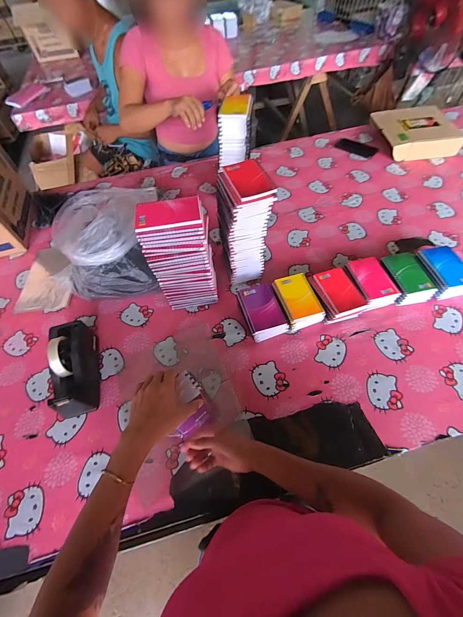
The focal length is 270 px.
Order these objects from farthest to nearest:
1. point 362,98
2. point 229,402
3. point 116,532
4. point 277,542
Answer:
point 362,98
point 229,402
point 116,532
point 277,542

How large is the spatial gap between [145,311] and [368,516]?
65.4 cm

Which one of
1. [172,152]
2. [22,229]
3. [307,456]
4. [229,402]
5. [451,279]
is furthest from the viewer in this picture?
[172,152]

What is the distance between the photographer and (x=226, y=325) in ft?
2.385

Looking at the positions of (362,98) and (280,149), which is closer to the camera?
(280,149)

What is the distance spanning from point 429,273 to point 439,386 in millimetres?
295

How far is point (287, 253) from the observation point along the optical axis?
85.5cm

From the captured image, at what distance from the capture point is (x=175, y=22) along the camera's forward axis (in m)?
0.898

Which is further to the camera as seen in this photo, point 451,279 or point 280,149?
point 280,149

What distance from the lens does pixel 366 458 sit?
539 mm

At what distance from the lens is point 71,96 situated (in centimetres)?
182.8

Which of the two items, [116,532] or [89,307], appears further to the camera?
[89,307]

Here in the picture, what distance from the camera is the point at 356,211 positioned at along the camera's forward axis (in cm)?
95.9

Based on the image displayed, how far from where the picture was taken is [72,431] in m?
0.608

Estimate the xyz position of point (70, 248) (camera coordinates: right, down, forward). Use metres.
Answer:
(-0.412, -0.154, 0.690)

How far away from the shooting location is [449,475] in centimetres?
132.0

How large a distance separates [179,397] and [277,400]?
24.0 centimetres

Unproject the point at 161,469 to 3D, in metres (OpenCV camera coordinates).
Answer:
(-0.144, 0.332, 0.555)

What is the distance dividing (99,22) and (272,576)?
6.294 ft

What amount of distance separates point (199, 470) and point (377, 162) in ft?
4.121

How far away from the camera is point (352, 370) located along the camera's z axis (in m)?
0.642

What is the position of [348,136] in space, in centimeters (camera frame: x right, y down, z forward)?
(53.0, -77.6, 121.5)

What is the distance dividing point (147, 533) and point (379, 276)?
2.562ft
